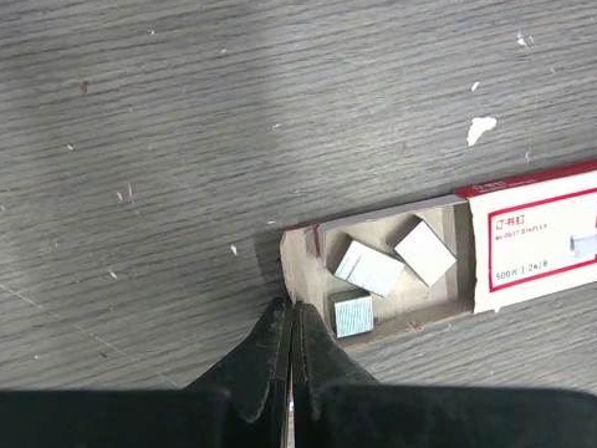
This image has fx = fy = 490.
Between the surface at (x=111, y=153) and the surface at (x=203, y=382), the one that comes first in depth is the surface at (x=203, y=382).
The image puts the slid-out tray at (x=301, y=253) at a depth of 14.5 centimetres.
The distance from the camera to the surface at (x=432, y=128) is 14.7 centimetres.
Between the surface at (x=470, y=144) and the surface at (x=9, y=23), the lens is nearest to the surface at (x=9, y=23).
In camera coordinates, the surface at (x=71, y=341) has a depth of 13.7 centimetres.
